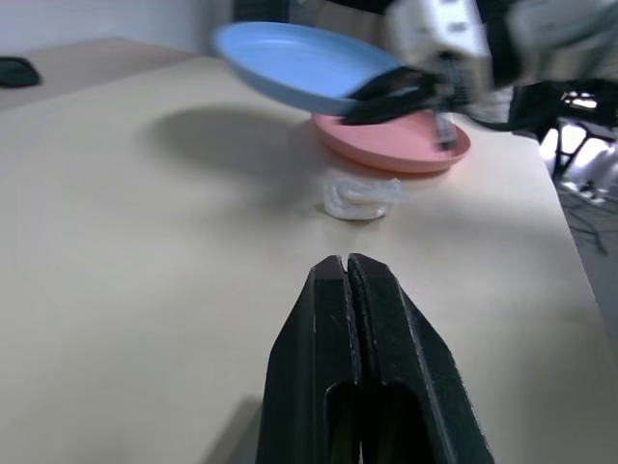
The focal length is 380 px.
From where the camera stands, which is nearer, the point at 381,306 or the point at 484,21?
the point at 381,306

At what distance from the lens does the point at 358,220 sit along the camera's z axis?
0.313 meters

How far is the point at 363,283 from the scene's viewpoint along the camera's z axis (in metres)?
0.076

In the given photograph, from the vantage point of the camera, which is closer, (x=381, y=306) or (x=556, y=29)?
(x=381, y=306)

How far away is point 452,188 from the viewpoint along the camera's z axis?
37.9 cm

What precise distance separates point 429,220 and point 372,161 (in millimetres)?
87

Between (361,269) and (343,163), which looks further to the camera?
(343,163)

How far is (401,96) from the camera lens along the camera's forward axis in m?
0.279

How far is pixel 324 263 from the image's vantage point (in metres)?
0.087

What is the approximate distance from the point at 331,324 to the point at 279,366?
1.1cm

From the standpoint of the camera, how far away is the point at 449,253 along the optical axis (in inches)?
11.52

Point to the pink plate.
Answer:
[396, 146]

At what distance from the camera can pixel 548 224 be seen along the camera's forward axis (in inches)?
13.89

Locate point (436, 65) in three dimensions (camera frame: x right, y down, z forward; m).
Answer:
(0.088, -0.115, 0.259)

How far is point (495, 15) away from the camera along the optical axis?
265mm

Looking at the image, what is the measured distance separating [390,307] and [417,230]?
25.4 centimetres

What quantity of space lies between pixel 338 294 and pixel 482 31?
0.265m

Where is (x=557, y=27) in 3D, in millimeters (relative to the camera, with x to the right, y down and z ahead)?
(169, -140, 255)
